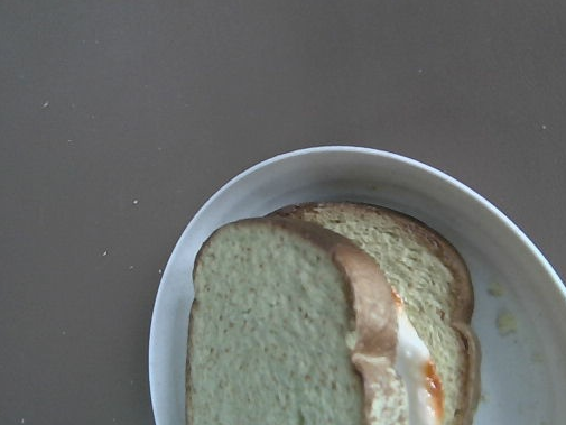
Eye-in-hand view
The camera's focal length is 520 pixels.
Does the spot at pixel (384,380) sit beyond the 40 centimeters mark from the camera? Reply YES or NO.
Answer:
NO
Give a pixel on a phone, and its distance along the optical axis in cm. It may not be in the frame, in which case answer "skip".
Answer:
skip
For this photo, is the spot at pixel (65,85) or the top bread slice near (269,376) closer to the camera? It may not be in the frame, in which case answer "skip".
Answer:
The top bread slice near (269,376)
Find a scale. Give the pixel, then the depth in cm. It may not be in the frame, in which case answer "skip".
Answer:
skip
